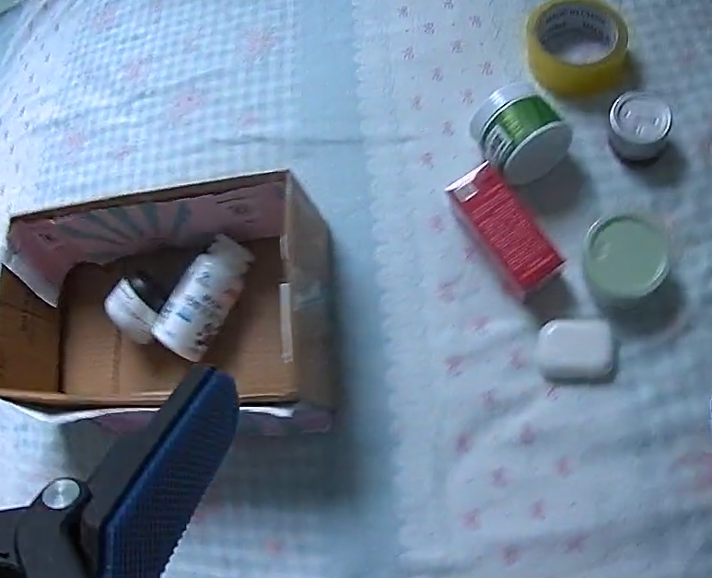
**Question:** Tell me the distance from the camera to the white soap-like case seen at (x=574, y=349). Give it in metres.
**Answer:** 0.385 m

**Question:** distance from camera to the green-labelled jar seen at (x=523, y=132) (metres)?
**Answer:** 0.391 m

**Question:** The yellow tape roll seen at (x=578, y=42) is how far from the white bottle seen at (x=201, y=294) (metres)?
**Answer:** 0.405 m

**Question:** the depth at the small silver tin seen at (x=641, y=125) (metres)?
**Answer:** 0.389 m

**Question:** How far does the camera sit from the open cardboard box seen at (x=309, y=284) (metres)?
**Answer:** 0.410 m

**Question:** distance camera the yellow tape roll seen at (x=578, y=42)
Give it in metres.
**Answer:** 0.462 m

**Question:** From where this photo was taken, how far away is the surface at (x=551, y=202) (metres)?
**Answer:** 0.433 m

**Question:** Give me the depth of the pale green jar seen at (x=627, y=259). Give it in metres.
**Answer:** 0.368 m

